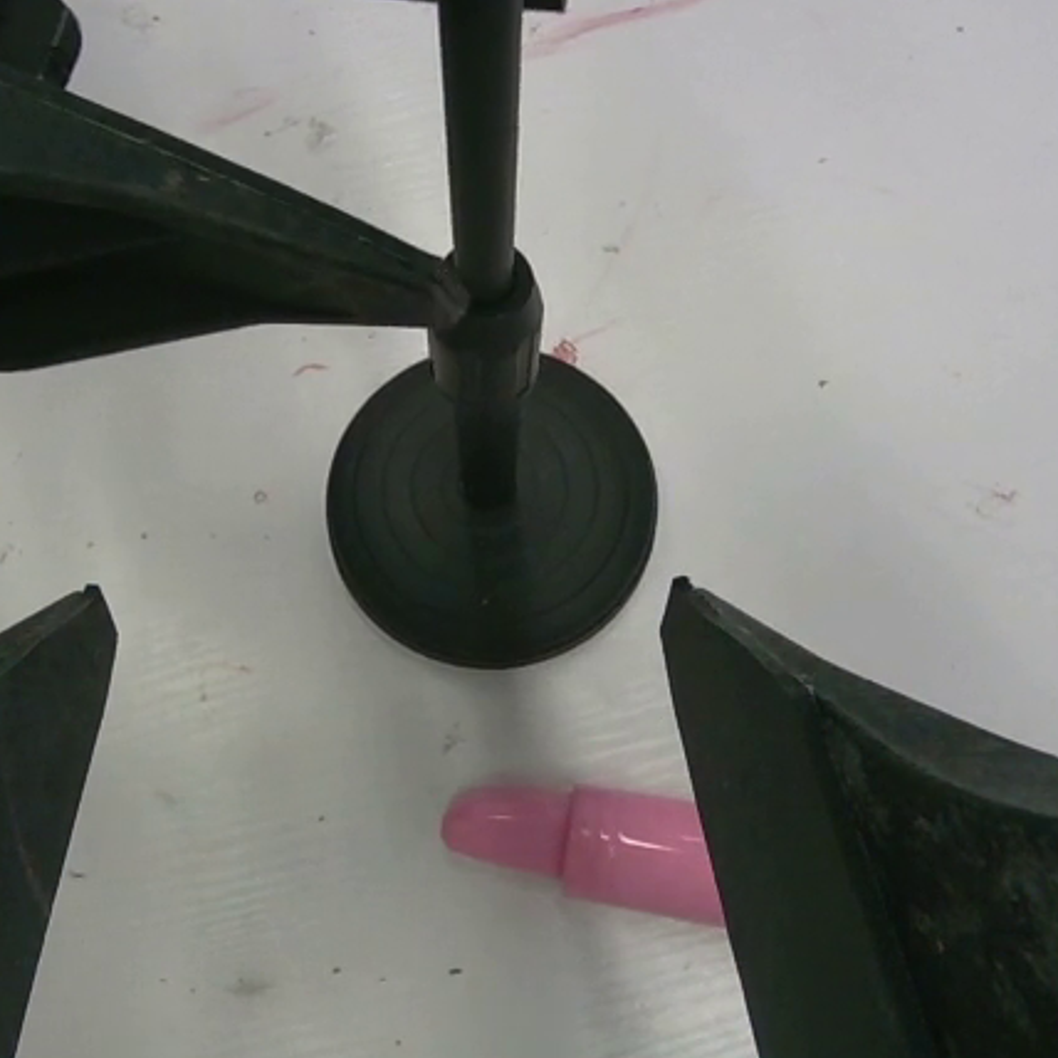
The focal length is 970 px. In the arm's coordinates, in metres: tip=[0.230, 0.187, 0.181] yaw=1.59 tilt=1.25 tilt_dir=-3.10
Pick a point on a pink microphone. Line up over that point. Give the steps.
Pink microphone: at (629, 851)
Going straight down, the gripper lands at: (445, 748)
Offset right in the picture ~ 0.051 m
Offset up in the picture ~ -0.032 m
Picture right, in the arm's axes = (cos(yaw), sin(yaw)) = (cos(1.59), sin(1.59)) = (-0.019, 1.000)
Picture up, in the arm's axes = (-sin(yaw), cos(yaw)) = (-1.000, -0.019)
Move = offset right * picture right + offset up * picture up = 0.051 * (-0.019, 1.000) + (-0.032) * (-1.000, -0.019) = (0.031, 0.052) m
New position = tip + move = (0.230, 0.187) + (0.031, 0.052) = (0.261, 0.239) m
Length of the move = sqrt(0.031**2 + 0.052**2) = 0.061 m
Lined up before the move (within 0.02 m)? 0.061 >= 0.02, so no
